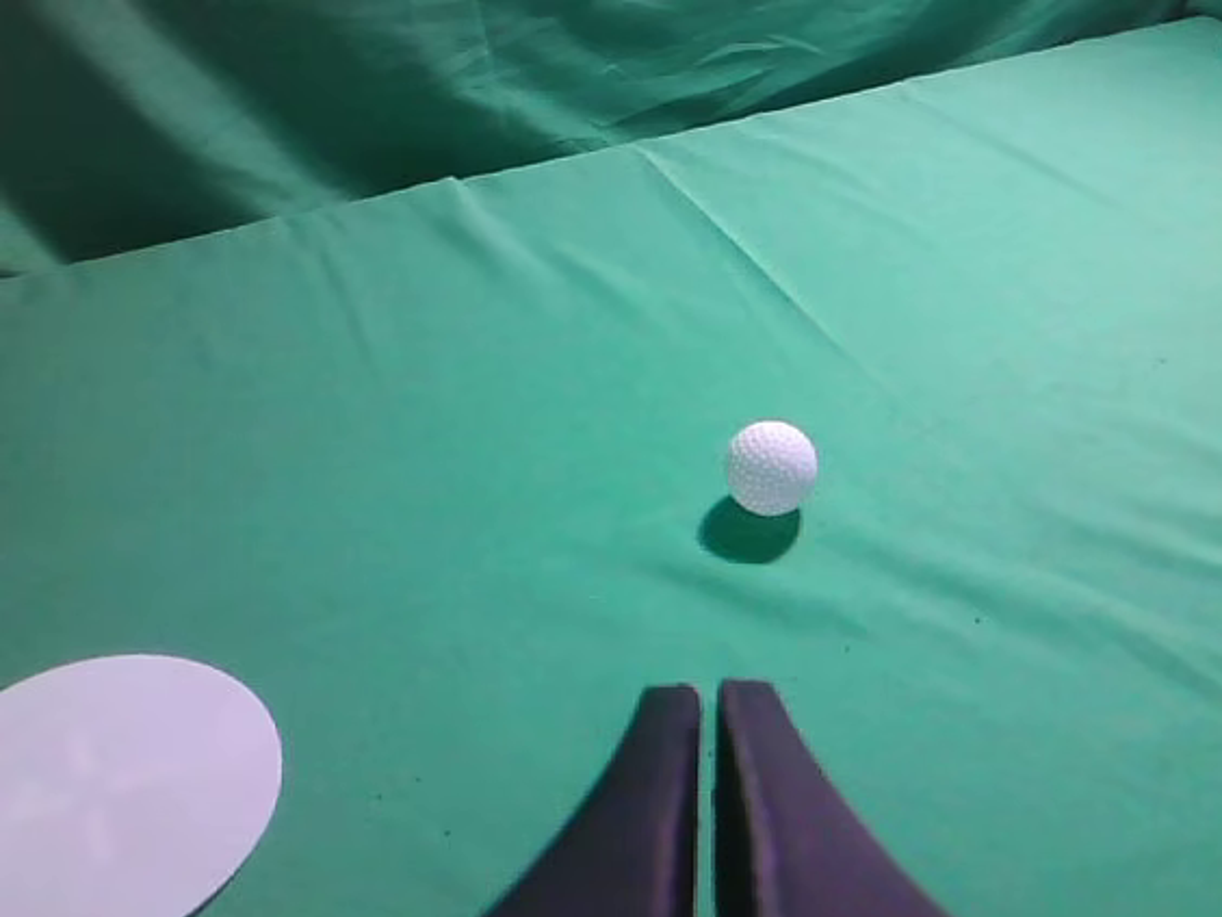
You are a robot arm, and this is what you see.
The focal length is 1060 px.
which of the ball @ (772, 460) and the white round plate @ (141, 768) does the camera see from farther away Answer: The ball.
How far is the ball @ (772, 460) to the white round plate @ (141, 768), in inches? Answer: 10.1 inches.
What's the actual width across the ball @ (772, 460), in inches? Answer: 1.5 inches.
